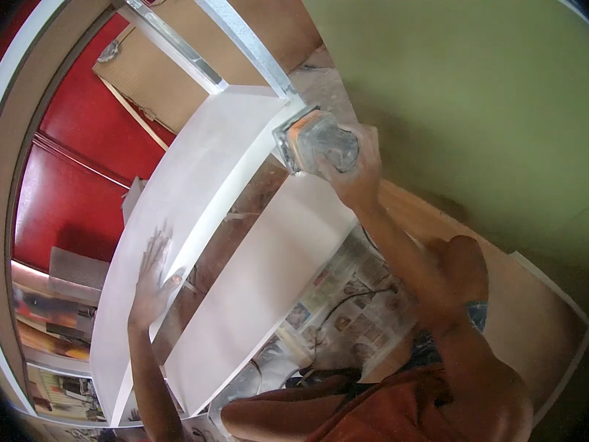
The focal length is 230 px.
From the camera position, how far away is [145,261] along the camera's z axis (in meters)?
0.37

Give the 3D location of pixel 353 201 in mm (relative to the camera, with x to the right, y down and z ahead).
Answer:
(91, -29, 339)

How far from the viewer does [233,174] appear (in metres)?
0.35

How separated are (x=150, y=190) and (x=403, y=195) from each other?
849mm

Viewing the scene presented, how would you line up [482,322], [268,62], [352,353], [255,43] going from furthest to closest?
[352,353]
[482,322]
[268,62]
[255,43]

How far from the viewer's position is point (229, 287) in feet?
2.87

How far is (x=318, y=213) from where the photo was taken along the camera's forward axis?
2.535ft

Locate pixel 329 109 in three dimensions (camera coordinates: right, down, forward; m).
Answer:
(0.219, -0.699, 1.283)

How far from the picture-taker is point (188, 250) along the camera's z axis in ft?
1.17

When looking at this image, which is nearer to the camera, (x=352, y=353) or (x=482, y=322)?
(x=482, y=322)

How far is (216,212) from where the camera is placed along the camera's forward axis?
1.182 feet

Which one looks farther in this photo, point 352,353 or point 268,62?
point 352,353

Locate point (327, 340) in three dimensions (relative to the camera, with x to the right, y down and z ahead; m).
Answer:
(0.122, 0.454, 0.763)

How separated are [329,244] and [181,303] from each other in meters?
1.10

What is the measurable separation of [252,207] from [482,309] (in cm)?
117.9

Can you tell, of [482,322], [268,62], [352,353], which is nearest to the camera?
[268,62]

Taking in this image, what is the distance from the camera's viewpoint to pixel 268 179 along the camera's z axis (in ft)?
4.28

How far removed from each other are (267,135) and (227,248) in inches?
39.93

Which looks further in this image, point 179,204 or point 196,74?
point 196,74

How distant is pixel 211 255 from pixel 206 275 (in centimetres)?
14.5

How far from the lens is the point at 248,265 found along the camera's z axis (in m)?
0.86

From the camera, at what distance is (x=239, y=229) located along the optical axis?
4.103ft

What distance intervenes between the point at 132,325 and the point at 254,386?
0.79m
